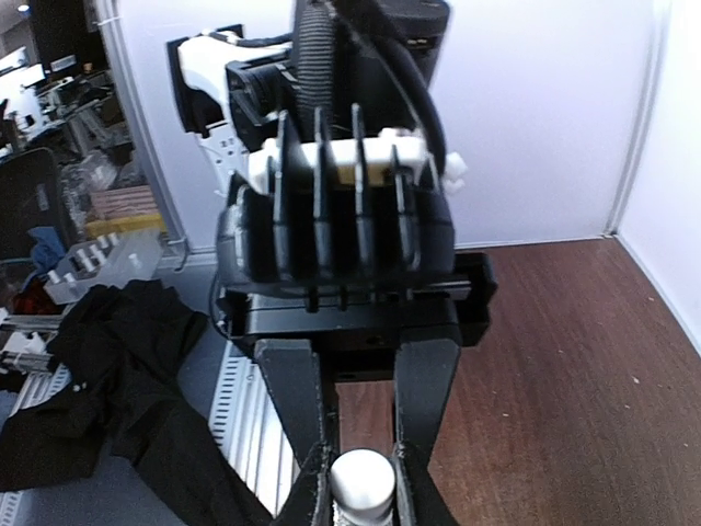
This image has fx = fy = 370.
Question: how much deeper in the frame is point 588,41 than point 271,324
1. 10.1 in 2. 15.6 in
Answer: 2. 15.6 in

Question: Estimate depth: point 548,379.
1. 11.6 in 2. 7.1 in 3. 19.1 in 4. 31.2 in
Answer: 3. 19.1 in

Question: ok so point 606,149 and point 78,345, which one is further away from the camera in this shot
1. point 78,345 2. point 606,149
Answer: 2. point 606,149

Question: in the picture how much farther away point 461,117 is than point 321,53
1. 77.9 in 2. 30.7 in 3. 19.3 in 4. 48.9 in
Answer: 3. 19.3 in

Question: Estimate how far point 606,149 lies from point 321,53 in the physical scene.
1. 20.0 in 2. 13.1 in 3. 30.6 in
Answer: 3. 30.6 in

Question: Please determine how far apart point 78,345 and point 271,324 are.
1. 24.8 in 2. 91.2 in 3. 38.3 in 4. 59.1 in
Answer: 1. 24.8 in

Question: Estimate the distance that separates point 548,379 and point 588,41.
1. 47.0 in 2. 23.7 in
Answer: 2. 23.7 in

